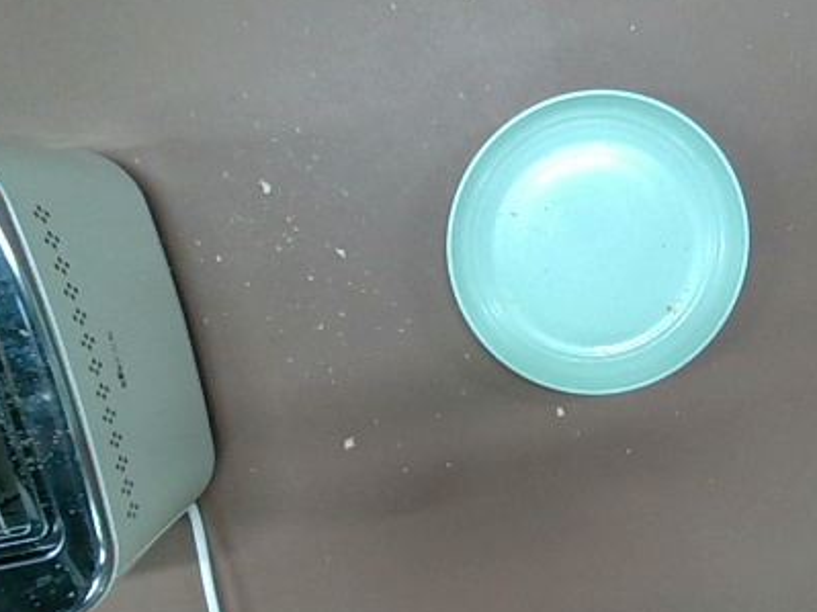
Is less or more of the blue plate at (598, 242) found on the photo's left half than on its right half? Less.
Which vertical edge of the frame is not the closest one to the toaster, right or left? Right.
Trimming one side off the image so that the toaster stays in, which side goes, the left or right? Right.
